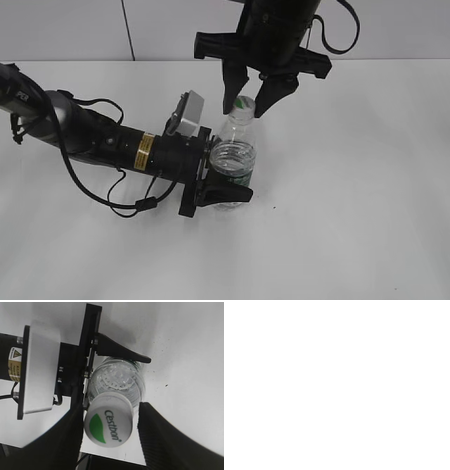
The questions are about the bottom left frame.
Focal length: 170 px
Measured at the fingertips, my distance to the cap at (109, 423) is 1.3 cm.
